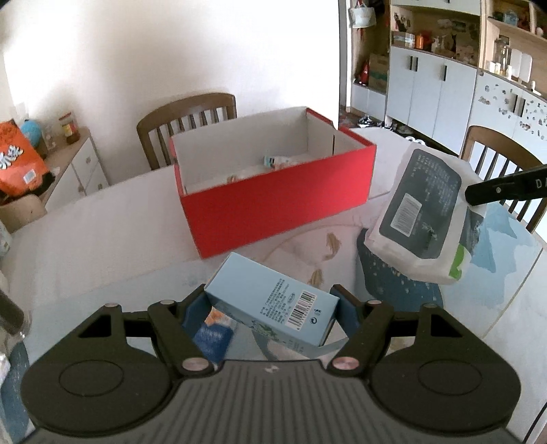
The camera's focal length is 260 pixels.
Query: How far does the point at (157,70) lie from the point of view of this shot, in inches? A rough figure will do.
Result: 34 in.
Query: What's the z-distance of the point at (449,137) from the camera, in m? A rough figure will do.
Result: 1.74 m.
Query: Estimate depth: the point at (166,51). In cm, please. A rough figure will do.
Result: 83 cm.
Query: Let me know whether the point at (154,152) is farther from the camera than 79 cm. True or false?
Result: True.
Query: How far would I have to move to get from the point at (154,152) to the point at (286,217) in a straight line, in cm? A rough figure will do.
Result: 91 cm.
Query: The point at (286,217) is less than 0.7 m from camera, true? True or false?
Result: True.
